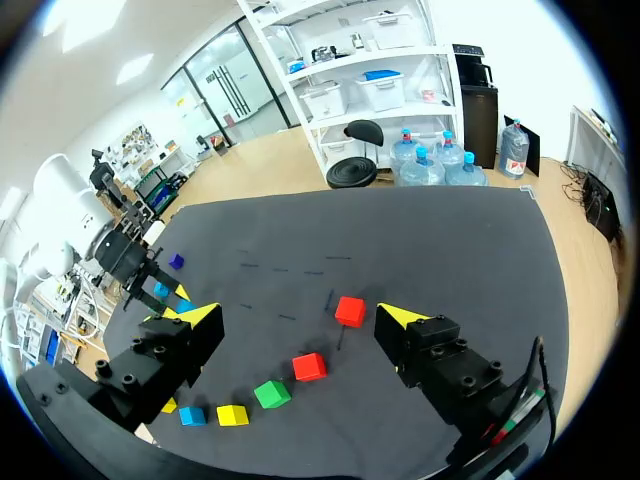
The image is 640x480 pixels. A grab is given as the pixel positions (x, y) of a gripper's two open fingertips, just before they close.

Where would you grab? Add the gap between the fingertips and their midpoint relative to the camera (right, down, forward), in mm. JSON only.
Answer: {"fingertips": [[268, 379], [285, 411]], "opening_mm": 53, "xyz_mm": [-39, 213, 216]}

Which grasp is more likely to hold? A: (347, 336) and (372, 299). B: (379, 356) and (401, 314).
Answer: A

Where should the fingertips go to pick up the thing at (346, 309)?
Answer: [[335, 311], [372, 318]]

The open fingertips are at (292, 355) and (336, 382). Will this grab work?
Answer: Yes

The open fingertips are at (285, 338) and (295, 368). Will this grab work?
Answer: No

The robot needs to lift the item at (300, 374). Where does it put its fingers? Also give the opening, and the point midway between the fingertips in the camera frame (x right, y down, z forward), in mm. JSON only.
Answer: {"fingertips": [[294, 373], [333, 363]], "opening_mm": 54, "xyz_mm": [9, 173, 229]}

